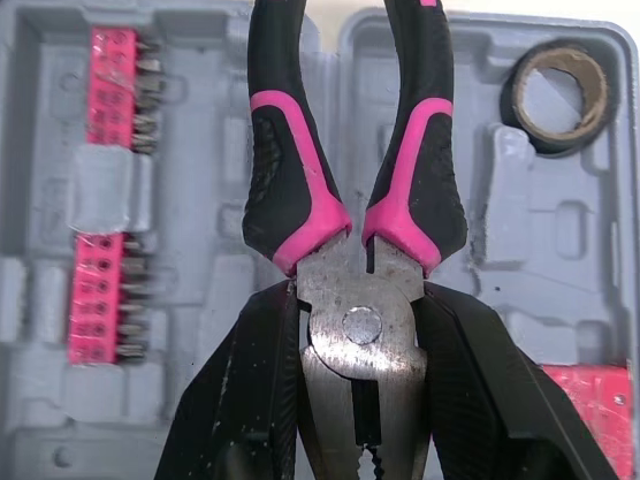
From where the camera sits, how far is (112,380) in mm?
155

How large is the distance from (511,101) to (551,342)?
3.68 inches

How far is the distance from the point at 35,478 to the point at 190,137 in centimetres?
13.6

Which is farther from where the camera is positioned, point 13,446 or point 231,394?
point 13,446

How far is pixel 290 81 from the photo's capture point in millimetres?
102

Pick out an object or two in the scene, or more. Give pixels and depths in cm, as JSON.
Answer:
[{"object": "pink-and-black pliers", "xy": [325, 215], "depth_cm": 8.8}]

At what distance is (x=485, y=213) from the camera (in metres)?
0.175

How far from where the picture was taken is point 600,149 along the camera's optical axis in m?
0.178

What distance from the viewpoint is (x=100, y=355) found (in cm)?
15.6

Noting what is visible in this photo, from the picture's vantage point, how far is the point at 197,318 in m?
0.168

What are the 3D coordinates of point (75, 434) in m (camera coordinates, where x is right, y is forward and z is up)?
(-0.089, 0.161, -0.071)

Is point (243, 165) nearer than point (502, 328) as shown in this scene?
No

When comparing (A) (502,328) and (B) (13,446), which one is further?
(B) (13,446)

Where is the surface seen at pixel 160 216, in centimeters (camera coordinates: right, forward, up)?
(-6.1, 17.3, 0.9)

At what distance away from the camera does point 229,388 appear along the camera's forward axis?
0.201 feet

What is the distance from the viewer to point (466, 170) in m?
0.178

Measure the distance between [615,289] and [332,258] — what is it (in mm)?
138

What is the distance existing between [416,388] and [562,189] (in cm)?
13.3
